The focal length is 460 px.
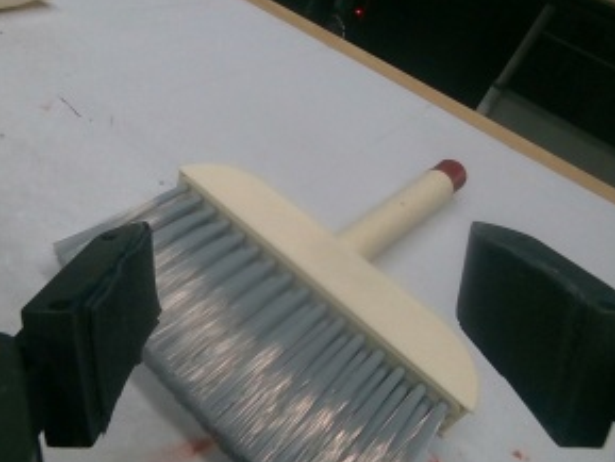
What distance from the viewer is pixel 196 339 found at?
16.3 cm

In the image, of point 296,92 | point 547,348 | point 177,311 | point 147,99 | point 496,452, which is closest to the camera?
point 547,348

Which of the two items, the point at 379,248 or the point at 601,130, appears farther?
the point at 601,130

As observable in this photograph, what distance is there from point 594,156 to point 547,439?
1594 mm

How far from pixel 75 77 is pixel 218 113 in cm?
9.3

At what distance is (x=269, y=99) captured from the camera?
34.8cm

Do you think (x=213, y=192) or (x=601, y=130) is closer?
(x=213, y=192)

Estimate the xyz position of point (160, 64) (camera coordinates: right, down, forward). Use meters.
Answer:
(-0.108, -0.122, 0.333)

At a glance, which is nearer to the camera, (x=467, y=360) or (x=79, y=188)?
(x=467, y=360)

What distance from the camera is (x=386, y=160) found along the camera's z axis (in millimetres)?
335

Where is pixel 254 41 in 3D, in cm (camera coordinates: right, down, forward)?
(-4.9, -17.3, 42.1)

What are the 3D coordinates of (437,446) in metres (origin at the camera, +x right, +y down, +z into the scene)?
(0.051, 0.085, 0.184)

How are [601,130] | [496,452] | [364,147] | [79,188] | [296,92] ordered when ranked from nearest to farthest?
[496,452] → [79,188] → [364,147] → [296,92] → [601,130]

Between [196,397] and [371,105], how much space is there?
30.9 cm

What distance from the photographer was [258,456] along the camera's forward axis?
14.1 centimetres

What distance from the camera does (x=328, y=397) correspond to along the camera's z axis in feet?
0.535

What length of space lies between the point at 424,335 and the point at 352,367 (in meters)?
0.035

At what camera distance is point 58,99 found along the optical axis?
26.3 cm

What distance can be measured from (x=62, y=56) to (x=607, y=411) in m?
0.341

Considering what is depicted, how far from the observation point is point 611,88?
143.4 centimetres

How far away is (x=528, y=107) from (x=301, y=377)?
5.390ft

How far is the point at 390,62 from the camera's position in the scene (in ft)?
6.260

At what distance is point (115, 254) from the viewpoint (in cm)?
8.1
